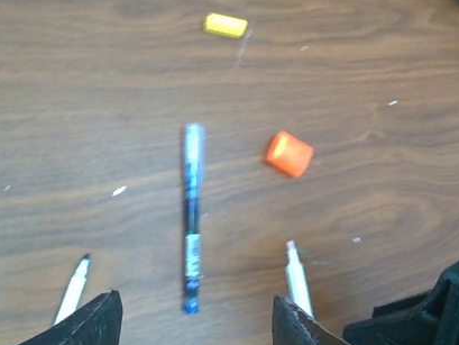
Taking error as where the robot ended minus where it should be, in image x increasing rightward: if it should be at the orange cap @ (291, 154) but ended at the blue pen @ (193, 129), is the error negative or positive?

Negative

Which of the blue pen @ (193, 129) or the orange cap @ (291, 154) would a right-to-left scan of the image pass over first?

The orange cap

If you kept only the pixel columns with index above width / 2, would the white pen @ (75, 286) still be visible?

No

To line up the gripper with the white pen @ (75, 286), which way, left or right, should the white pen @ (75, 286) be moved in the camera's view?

Right

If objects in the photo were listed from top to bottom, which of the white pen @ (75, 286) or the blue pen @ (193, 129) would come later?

The white pen

